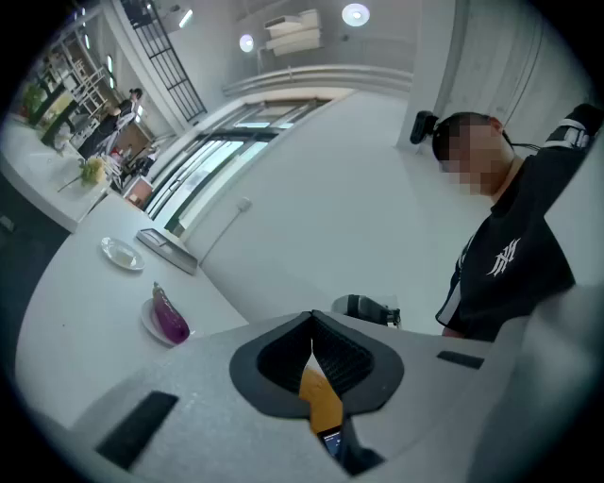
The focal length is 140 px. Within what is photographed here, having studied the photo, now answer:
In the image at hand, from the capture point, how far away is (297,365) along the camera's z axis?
82mm

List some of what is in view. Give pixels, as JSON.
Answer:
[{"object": "eggplant", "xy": [170, 317]}]

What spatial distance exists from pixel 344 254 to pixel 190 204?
6.870 ft

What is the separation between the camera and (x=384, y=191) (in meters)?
0.881

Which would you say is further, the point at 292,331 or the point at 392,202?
the point at 392,202

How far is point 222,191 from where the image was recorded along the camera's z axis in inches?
43.51

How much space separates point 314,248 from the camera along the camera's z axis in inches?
31.06

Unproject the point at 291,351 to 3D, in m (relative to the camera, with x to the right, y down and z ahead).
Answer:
(-0.009, 0.068, 0.075)

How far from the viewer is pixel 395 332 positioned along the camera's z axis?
6.4 centimetres

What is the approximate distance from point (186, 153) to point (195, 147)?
337 millimetres

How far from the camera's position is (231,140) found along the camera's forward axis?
88.74 inches

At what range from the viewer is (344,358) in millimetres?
66

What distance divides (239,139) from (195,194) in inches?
54.17

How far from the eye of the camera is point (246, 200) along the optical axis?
3.294 ft

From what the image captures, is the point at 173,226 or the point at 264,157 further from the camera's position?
the point at 173,226

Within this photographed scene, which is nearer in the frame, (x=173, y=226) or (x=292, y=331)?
(x=292, y=331)

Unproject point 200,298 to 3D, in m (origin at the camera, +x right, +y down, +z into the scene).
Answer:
(-0.388, 0.211, 0.434)

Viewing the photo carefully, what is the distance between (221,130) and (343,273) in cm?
377.7
